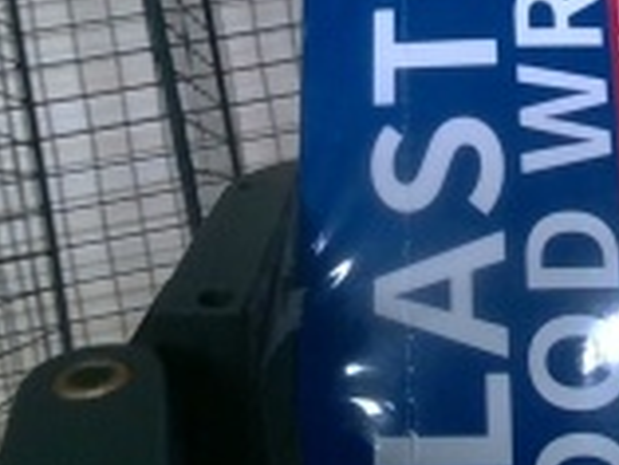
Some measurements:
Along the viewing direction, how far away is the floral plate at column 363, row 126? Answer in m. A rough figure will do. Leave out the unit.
No floral plate in this image

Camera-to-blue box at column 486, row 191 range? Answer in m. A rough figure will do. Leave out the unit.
0.09

